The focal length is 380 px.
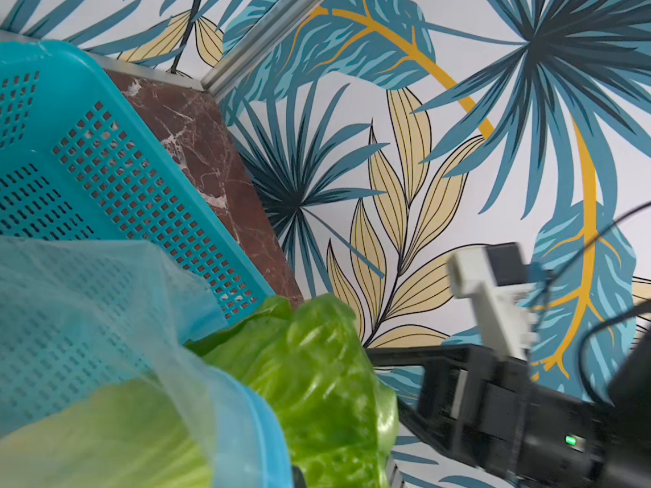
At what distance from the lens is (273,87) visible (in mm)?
714

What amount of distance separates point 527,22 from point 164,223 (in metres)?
0.534

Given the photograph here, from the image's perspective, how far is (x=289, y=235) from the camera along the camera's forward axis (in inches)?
29.40

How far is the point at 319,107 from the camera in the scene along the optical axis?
0.686 metres

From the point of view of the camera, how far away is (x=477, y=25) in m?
0.583

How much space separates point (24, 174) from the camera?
13.52 inches

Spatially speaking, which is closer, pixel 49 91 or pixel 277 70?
pixel 49 91

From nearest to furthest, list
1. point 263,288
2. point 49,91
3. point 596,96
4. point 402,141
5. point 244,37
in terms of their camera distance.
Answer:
point 49,91 < point 263,288 < point 596,96 < point 402,141 < point 244,37

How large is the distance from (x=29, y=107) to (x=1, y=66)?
0.064m

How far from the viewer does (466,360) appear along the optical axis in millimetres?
247

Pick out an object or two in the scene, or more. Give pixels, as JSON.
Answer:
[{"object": "leaves", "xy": [325, 398]}]

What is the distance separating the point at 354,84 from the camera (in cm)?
65.8

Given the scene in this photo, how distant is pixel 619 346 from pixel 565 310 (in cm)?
7.8

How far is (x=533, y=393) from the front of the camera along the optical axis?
26.0cm

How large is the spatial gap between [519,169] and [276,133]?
403mm

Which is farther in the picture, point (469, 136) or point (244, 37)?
point (244, 37)

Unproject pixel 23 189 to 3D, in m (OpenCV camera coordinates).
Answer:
(-0.292, -0.049, 0.337)

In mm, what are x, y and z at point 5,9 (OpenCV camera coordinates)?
(-356, -243, 394)
